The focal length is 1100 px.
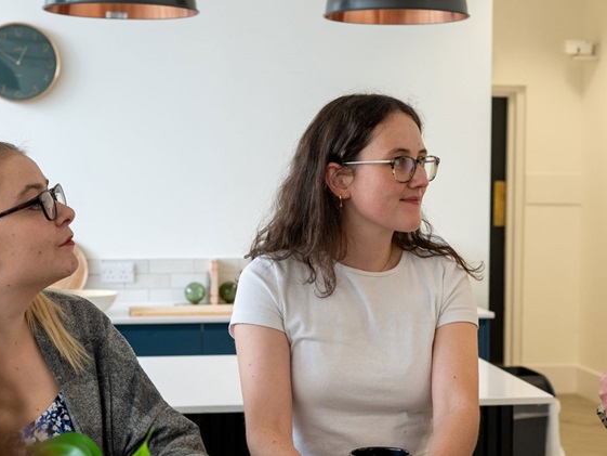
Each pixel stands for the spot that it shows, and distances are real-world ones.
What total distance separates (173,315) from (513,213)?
127 inches

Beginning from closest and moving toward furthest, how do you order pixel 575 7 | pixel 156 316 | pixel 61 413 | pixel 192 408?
pixel 61 413 < pixel 192 408 < pixel 156 316 < pixel 575 7

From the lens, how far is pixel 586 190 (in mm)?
7287

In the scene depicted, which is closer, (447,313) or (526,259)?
(447,313)

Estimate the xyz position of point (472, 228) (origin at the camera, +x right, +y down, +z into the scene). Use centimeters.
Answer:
(84, 0, 548)

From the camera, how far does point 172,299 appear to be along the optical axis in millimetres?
5327

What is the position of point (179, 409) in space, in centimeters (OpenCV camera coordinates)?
(-29, 42, 257)

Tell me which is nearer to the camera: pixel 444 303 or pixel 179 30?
pixel 444 303

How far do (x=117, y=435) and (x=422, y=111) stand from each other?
367 cm

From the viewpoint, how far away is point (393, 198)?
207cm

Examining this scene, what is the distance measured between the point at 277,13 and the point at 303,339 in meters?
3.56

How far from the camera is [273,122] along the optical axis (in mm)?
5373

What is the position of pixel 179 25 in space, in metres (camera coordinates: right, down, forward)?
(-0.59, -0.96, 5.31)

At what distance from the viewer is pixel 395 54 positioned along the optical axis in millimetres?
5412

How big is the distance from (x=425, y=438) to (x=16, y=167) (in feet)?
2.91

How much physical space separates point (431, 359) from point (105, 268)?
3438 millimetres

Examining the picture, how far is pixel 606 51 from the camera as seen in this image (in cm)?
695

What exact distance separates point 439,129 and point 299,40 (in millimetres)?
816

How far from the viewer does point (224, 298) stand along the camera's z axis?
5220mm

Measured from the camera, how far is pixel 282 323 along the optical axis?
2.02 m

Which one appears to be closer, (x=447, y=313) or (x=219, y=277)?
(x=447, y=313)

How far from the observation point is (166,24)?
5306mm

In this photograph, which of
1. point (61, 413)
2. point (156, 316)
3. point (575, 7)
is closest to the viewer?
point (61, 413)
